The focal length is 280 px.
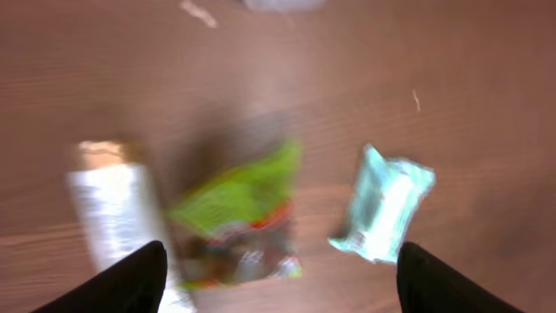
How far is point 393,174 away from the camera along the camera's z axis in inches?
12.15

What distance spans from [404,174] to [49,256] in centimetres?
38.9

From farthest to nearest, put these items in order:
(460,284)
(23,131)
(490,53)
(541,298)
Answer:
(541,298), (490,53), (23,131), (460,284)

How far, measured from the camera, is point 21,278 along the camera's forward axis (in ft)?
0.955

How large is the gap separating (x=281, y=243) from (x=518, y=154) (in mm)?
331

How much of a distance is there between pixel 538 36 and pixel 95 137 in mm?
536

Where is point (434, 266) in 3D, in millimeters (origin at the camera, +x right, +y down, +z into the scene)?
(42, 29, 75)

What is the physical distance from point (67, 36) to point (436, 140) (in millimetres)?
421

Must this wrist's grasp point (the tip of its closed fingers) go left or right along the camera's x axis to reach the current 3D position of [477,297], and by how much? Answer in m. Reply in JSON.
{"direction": "right", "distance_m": 0.045}

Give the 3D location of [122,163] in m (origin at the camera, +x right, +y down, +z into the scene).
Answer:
(-0.147, 0.005, 0.261)

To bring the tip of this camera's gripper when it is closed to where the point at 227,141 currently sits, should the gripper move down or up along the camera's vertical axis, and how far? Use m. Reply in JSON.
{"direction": "up", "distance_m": 0.051}

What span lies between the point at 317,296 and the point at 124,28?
367mm

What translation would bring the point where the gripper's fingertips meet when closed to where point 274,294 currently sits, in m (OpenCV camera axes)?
(-0.006, 0.129, 0.240)

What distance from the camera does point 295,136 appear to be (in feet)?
1.048

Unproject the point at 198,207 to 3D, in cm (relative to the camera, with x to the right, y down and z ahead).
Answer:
(-7.8, 4.8, 27.1)

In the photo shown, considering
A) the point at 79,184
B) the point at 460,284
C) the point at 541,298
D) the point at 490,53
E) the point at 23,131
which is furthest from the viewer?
the point at 541,298

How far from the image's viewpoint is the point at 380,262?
1.155 ft

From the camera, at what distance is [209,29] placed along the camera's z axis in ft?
0.964

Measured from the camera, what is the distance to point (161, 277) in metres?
0.092

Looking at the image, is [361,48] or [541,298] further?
[541,298]

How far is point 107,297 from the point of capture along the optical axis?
66mm

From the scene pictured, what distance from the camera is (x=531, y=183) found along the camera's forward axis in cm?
37.4

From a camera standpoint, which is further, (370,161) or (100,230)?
(370,161)

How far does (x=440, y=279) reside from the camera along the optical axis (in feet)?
0.228

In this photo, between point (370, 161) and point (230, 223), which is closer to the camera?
point (230, 223)

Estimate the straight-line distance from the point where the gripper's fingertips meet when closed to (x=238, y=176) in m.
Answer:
0.177

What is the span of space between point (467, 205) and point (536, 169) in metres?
0.110
